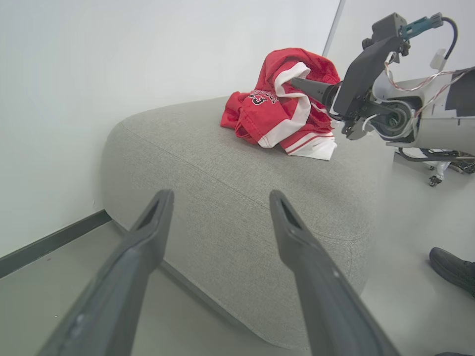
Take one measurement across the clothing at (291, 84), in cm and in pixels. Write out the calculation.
Physical size: about 17.0 cm
Opposite edges: (275, 146), (301, 49)
Size in the image = sqrt((301 - 275)^2 + (146 - 49)^2) = 100 px
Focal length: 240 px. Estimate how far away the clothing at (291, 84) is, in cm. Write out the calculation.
Distance from the camera = focal length * physical size / size in the image = 240 * 17.0 / 100 = 40.8 cm
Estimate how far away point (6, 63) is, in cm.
35.8
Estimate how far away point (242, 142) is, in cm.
45.2
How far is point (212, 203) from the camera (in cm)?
38.9
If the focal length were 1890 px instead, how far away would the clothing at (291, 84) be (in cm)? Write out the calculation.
Distance from the camera = focal length * physical size / size in the image = 1890 * 17.0 / 100 = 321.3 cm
